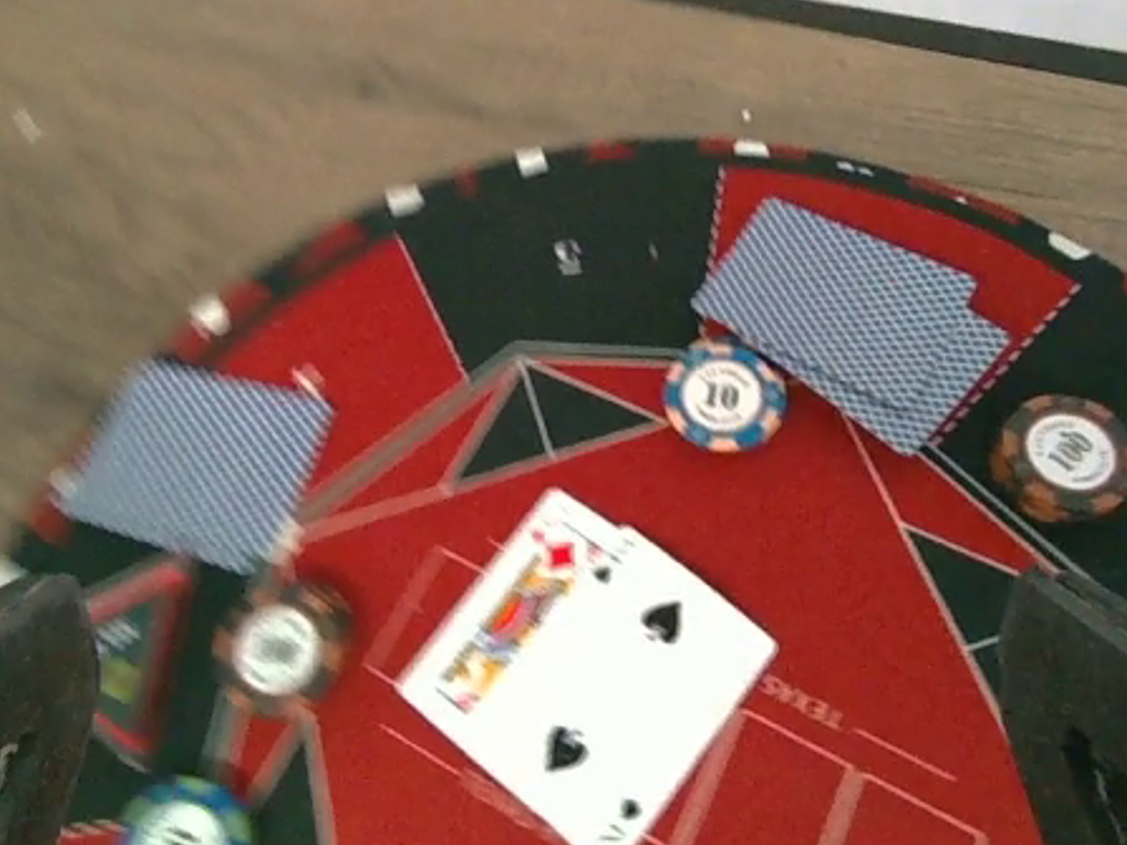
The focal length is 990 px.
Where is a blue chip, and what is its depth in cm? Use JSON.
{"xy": [724, 399], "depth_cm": 34.5}
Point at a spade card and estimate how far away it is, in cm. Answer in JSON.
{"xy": [586, 669], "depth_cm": 31.0}
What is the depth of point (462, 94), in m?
0.46
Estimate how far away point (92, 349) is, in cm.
41.3
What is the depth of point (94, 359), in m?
0.41
